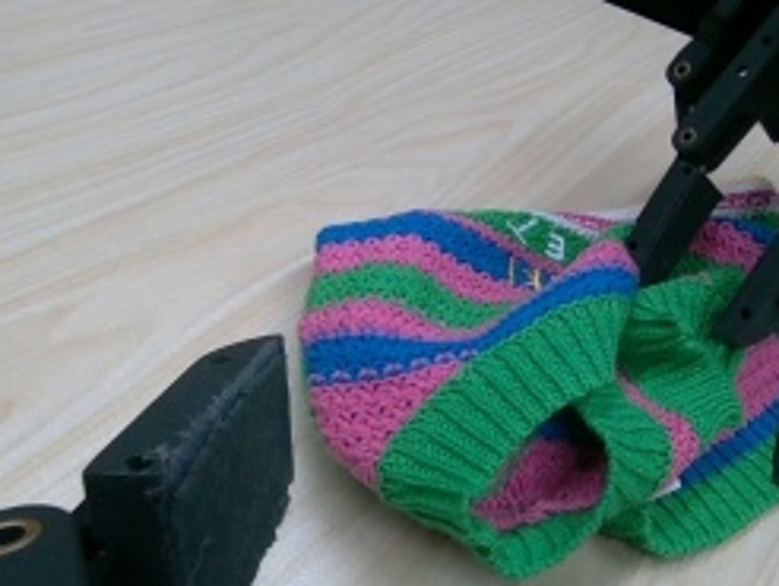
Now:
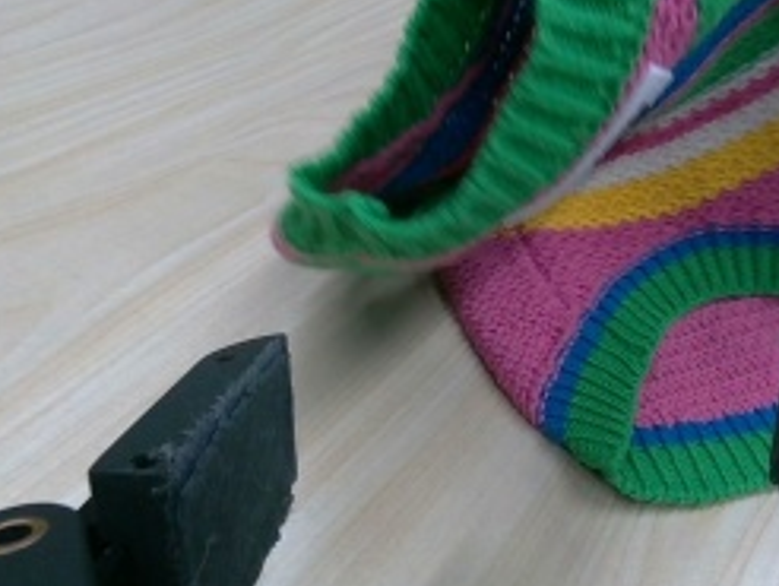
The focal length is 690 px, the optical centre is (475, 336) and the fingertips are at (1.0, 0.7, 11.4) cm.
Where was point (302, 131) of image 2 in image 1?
[368, 176]
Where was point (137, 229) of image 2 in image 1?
[226, 261]
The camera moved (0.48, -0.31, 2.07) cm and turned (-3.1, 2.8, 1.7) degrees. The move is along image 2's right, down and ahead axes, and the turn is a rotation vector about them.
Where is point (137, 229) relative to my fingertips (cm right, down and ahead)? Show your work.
Match in image 1: (226, 261)
Lens distortion: small
With the camera's turn undone = (226, 261) rotated by (3.1, -2.8, -1.7) degrees = (182, 229)
Shift in x = 182 − 137 = 45 px
Pixels from centre = 182 − 475 = -293 px
Depth = (focal length × move right − pixels from centre × move ahead) / shift = (690 × 0.48 − (-293) × 2.07) / 45 = (331.2 − (-606.51)) / 45 = 937.71 / 45 = 20.8 cm
Right of the camera = (x − centre x) × depth / focal length = (137 − 475) × 20.8 / 690 = -10.2 cm
Down from the camera = (y − centre y) × depth / focal length = (229 − 336) × 20.8 / 690 = -3.2 cm
From the fingertips = (right, down, depth) − fingertips = (-10.2, -3.2, 20.8) − (1.0, 0.7, 11.4) = (-11.2, -3.9, 9.4) cm
If I closed now, would that point be between the fingertips? no
